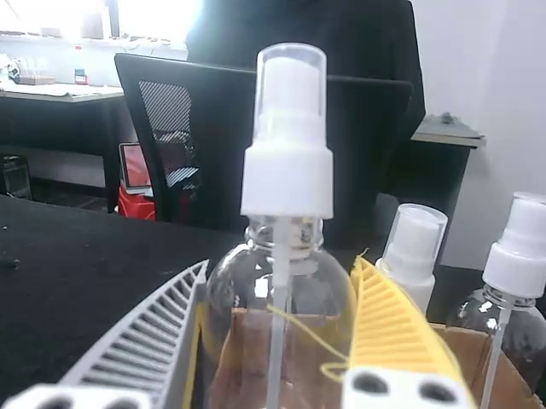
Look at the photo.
Comparing pixel (520, 331) and pixel (95, 342), the more distant object is pixel (95, 342).
From the lens, pixel (163, 164) is about 0.8 m away.
The distance of pixel (437, 92) from pixel (95, 342) is about 1.7 m.
Pixel (24, 139) lies at a distance from pixel (148, 18) of about 1.1 m.
The actual distance between pixel (163, 164) and pixel (520, 331) is close to 0.7 m.
Pixel (148, 18) appears at a camera distance of 2.4 m.
The image puts pixel (437, 92) at a depth of 1.6 m.
Of pixel (24, 139) and pixel (415, 168), the camera is closer to pixel (415, 168).
